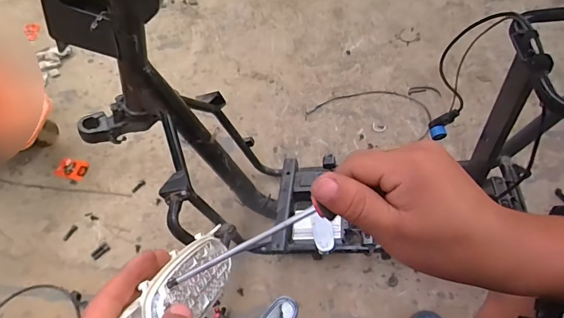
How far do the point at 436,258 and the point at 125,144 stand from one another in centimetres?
92.5

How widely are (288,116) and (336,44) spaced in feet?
1.077

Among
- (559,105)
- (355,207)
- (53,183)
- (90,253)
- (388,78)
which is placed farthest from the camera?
(388,78)

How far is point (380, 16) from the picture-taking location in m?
1.237

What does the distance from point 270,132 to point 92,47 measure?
0.535m

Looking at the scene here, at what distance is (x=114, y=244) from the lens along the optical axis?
33.56 inches

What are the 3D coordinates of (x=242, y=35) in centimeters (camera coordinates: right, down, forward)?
(-12.4, -40.0, 120.0)

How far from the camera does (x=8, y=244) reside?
87.1 centimetres

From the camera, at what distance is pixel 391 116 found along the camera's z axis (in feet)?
3.340

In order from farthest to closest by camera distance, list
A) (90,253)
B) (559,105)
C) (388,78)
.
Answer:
(388,78), (90,253), (559,105)

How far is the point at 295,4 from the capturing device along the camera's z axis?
1263 mm

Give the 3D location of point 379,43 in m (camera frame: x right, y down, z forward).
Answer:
(0.318, -0.372, 1.167)

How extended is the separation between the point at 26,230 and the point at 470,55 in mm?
1341

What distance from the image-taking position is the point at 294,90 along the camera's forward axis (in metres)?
1.072

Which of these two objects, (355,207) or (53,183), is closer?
(355,207)

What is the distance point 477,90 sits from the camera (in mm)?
1074

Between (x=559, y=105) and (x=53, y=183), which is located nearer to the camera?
(x=559, y=105)

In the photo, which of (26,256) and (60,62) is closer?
(26,256)

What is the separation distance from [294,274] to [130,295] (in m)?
0.571

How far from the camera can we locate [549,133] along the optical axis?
3.207 feet

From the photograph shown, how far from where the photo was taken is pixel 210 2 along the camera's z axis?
1.290 m

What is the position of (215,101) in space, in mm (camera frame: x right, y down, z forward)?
(-131, -114, 740)

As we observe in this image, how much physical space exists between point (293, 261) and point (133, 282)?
1.882 feet
